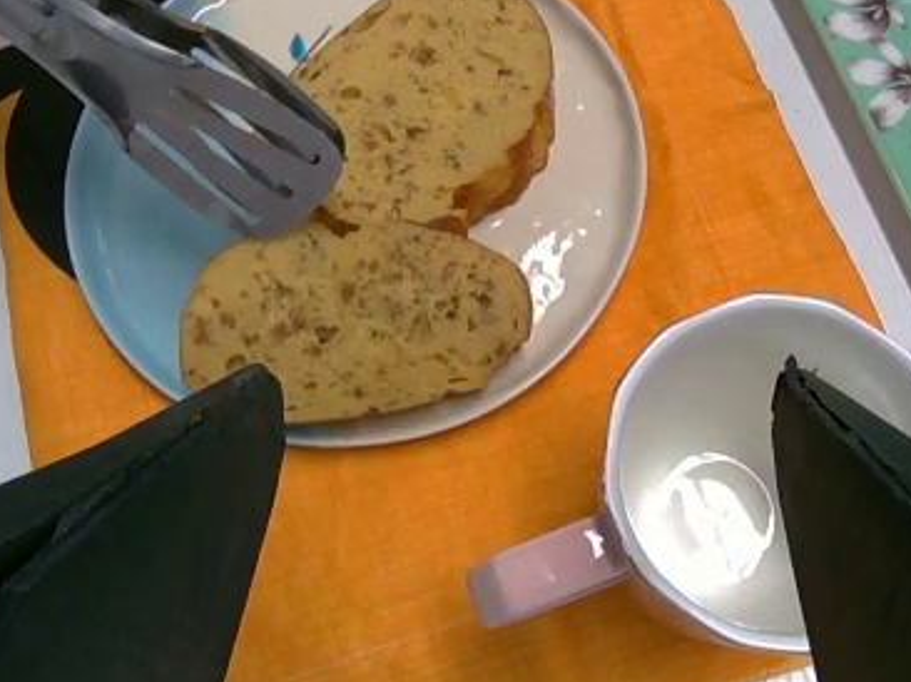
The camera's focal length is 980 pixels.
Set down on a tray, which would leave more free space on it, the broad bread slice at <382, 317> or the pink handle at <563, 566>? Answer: The pink handle.
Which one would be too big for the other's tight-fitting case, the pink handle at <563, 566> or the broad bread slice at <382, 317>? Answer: The broad bread slice.
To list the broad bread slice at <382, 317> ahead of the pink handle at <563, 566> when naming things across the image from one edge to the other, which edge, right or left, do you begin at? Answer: Left.
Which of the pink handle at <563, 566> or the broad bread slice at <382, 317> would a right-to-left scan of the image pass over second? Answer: The broad bread slice.
